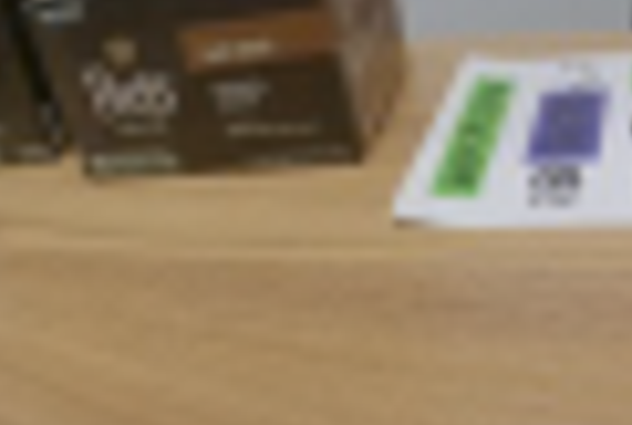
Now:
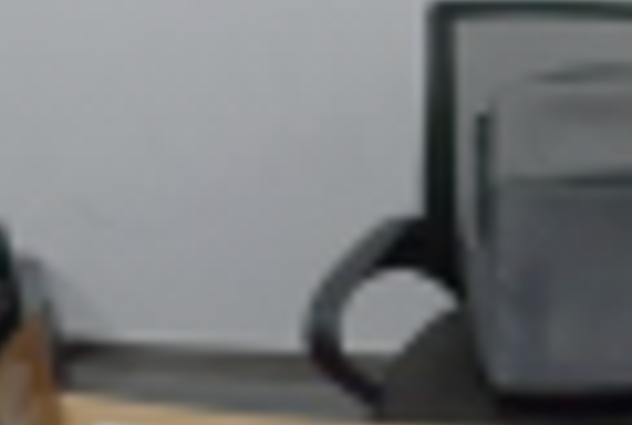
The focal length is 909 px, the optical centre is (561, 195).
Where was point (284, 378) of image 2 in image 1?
hidden
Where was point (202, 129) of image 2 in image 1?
out of view
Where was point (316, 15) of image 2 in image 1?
out of view
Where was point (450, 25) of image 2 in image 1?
out of view
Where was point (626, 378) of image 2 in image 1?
out of view
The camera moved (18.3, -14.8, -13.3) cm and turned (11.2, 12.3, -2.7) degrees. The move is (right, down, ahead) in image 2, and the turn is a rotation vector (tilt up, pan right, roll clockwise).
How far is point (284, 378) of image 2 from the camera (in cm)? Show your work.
In image 1: hidden, so can't triangulate
Depth by eye ≈ 193.7 cm
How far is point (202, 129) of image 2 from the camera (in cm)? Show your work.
In image 1: out of view, so can't triangulate
Depth by eye ≈ 171.2 cm
